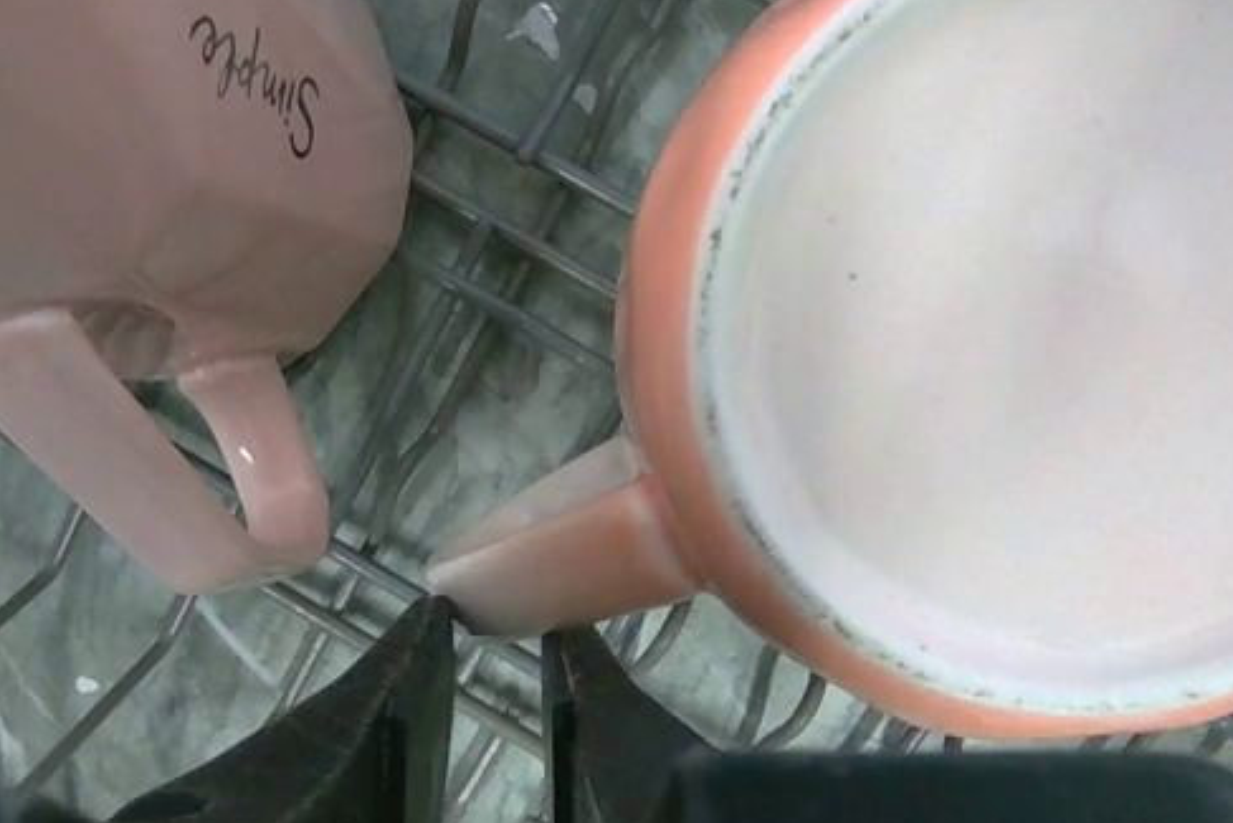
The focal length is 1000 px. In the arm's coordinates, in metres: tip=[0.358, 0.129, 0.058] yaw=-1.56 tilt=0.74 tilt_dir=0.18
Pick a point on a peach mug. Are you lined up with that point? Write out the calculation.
Peach mug: pixel (49, 153)
Where the gripper would land, going straight down: (517, 619)
Offset right in the image ≈ -0.033 m
Offset up in the image ≈ 0.057 m
Image right, in the arm's axes = (cos(yaw), sin(yaw)) = (cos(-1.56), sin(-1.56)) = (0.011, -1.000)
Image up, in the arm's axes = (-sin(yaw), cos(yaw)) = (1.000, 0.011)
Move = offset right × image right + offset up × image up = -0.033 × (0.011, -1.000) + 0.057 × (1.000, 0.011) = (0.057, 0.034) m
Target = tip + move = (0.358, 0.129) + (0.057, 0.034) = (0.415, 0.163) m
Distance to move = √(0.057² + 0.034²) = 0.066 m
Lined up (within 0.02 m)? 0.066 ≥ 0.02, so no
